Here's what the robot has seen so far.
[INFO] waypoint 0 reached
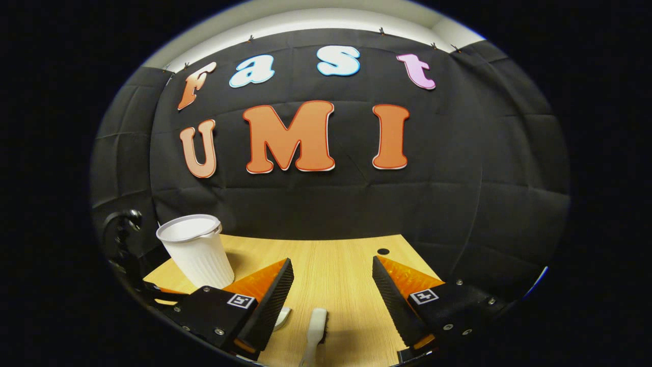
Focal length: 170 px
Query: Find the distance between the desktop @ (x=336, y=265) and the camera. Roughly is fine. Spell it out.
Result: Fifty-four centimetres
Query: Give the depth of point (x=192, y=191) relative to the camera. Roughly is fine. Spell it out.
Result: Fifty-nine centimetres
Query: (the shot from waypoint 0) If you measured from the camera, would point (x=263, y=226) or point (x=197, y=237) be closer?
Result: Point (x=197, y=237)
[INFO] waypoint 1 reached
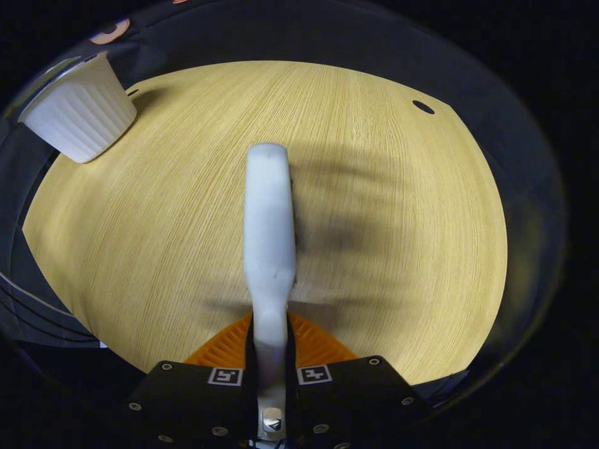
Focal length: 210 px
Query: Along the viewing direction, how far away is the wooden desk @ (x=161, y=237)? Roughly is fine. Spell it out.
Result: Fifteen centimetres
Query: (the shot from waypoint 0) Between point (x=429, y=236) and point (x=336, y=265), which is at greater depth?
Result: Point (x=429, y=236)
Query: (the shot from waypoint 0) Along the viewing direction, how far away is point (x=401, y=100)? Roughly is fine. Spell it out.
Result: Fifty-three centimetres
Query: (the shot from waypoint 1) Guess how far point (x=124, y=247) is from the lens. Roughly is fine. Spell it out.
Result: Fourteen centimetres
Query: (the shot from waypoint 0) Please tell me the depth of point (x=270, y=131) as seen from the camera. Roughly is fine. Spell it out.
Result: Fifty-six centimetres
